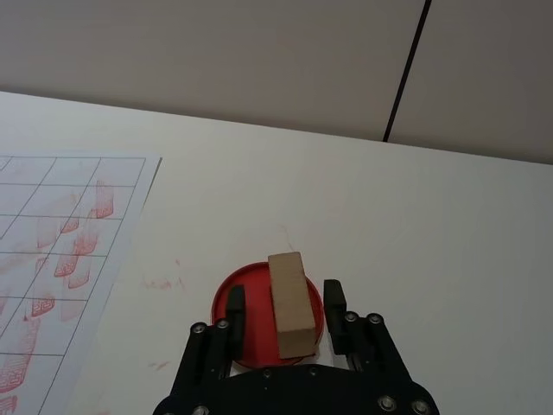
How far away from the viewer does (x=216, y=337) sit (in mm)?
143

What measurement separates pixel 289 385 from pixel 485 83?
0.27 metres

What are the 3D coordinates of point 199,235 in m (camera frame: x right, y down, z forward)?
(-0.053, 0.019, 0.237)

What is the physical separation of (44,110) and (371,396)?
1.175 feet

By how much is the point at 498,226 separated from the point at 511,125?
94 mm

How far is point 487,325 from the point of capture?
19.9 cm

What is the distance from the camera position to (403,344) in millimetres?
193

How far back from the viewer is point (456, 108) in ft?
0.91

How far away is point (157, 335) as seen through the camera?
19.5 centimetres

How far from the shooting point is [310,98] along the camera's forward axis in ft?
0.99

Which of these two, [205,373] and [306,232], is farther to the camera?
[306,232]

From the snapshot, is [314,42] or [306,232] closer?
[306,232]

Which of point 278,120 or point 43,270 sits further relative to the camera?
point 278,120

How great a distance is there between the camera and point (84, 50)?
1.047ft

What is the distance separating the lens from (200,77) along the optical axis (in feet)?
1.02

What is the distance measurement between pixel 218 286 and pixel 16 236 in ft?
0.49

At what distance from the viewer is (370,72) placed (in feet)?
0.89

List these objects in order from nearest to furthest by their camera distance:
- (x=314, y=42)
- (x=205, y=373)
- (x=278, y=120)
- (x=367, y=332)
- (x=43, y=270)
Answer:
(x=205, y=373) → (x=367, y=332) → (x=43, y=270) → (x=314, y=42) → (x=278, y=120)

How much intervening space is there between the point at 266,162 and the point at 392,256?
0.12m

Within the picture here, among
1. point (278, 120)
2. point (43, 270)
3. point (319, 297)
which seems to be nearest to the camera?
point (319, 297)

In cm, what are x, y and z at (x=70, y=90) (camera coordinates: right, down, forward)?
(-21.7, -12.4, 35.6)

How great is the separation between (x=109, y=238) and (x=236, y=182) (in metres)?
0.10

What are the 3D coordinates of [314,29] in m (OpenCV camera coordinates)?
(0.030, -0.137, 0.260)
